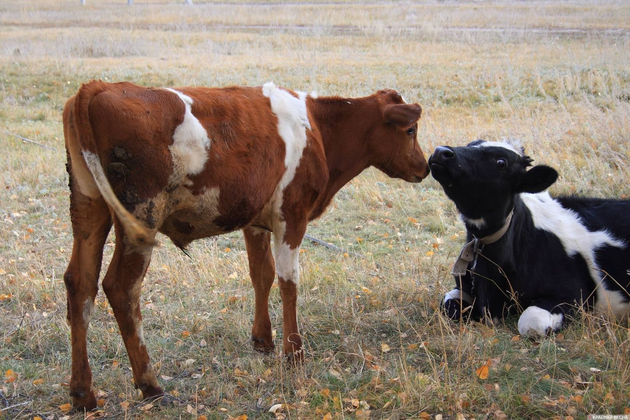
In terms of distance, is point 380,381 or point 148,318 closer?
point 380,381

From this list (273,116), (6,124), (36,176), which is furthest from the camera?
(6,124)

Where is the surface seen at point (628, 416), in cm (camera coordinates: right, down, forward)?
(181, 119, 321)

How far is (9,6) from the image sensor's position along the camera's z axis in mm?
48719

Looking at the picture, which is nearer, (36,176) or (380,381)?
(380,381)

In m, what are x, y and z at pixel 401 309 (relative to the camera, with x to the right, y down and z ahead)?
(0.76, 0.87, 4.89)

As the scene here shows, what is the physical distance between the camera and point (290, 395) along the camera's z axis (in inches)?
151

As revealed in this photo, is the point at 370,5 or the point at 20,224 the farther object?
the point at 370,5

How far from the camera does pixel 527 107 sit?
12.6 m

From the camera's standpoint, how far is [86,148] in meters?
3.22

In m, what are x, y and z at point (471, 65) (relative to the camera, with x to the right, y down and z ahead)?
(5.06, -4.67, 18.02)

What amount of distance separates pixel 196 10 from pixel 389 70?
28.1 meters

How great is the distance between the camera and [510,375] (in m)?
3.81

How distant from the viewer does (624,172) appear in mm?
7840

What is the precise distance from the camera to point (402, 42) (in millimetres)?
24828

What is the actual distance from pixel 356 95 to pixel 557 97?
5.05 metres

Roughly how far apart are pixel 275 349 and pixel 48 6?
52671 mm

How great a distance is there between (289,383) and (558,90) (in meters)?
12.7

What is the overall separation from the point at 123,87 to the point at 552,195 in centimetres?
571

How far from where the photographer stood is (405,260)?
5.90m

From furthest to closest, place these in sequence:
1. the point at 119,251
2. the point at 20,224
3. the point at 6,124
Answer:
the point at 6,124 > the point at 20,224 > the point at 119,251

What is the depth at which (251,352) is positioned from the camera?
4.38m

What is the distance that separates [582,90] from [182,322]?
41.6ft
